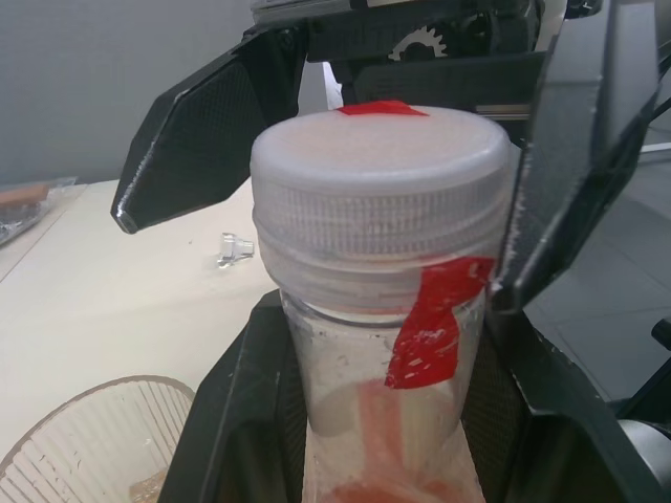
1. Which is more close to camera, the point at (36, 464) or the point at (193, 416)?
point at (193, 416)
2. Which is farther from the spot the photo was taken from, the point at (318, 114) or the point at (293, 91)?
point at (293, 91)
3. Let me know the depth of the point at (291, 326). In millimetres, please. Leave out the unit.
65
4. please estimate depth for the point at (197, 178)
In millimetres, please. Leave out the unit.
89
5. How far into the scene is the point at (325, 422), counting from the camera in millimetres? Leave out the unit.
70
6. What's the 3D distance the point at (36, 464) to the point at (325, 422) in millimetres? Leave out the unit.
135
